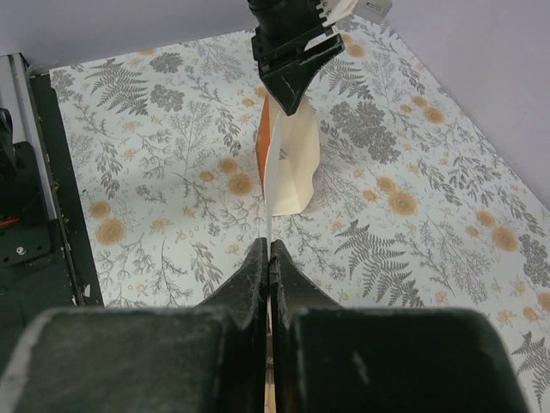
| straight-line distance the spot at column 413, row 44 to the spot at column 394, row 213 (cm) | 41.8 |
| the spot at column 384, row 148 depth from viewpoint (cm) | 59.9 |
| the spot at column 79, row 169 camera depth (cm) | 52.0 |
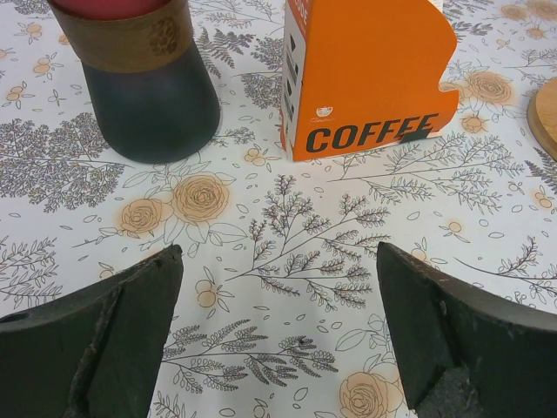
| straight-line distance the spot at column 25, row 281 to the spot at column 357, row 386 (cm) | 20.3 |
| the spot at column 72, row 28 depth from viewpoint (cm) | 17.0 |
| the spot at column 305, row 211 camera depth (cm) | 23.7 |
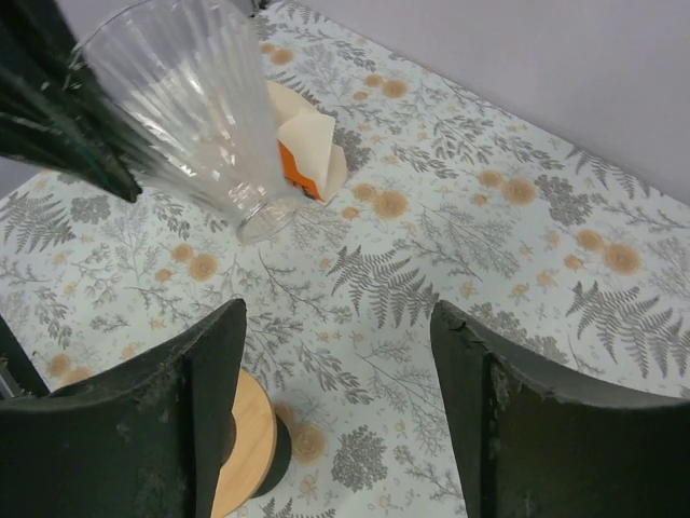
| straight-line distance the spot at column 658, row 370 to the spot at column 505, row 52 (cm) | 43.5 |
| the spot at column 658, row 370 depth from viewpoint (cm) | 44.6 |
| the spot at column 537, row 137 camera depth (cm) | 59.9 |
